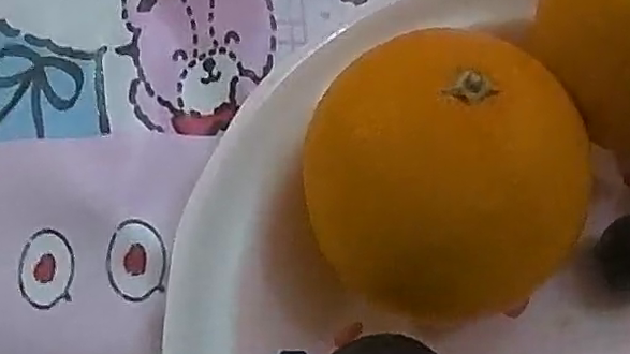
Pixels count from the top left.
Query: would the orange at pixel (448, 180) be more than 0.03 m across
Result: Yes
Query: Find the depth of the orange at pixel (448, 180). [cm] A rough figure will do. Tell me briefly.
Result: Along the camera's viewing axis, the orange at pixel (448, 180) is 12 cm out.
